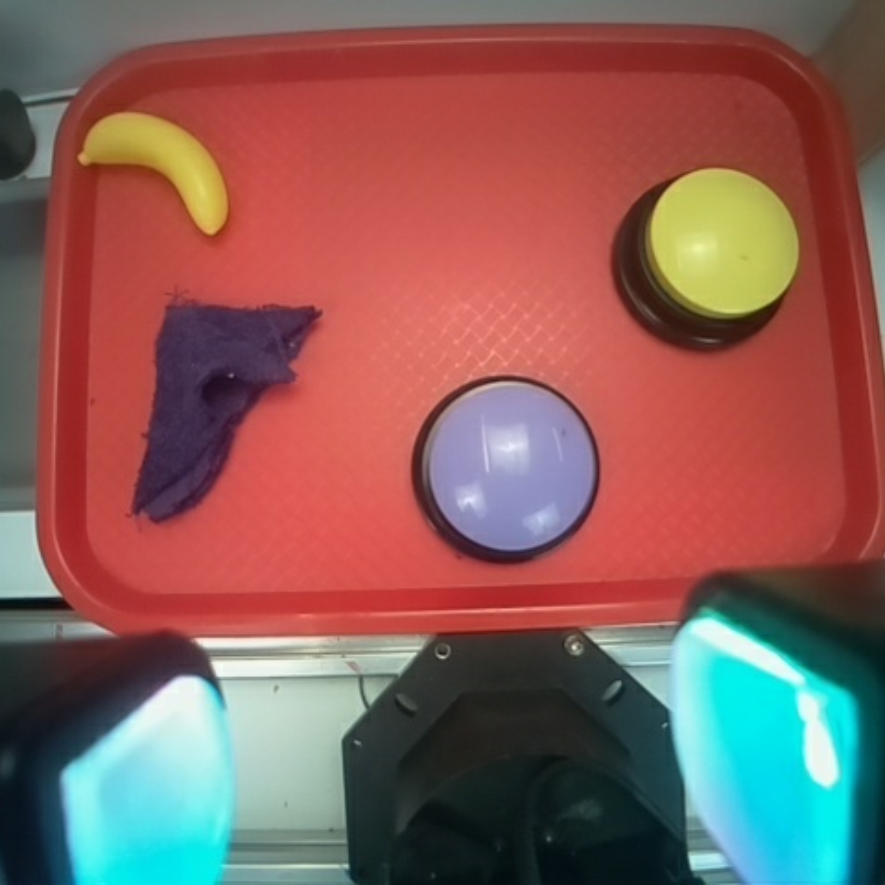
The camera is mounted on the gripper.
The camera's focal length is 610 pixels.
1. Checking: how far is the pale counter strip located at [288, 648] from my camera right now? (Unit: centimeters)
28.8 cm
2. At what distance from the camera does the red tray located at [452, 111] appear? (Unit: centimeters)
31.0 cm
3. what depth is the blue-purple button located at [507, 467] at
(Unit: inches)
10.4 in
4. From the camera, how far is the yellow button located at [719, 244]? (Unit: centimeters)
26.9 cm
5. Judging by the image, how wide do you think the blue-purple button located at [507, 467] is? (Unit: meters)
0.083 m
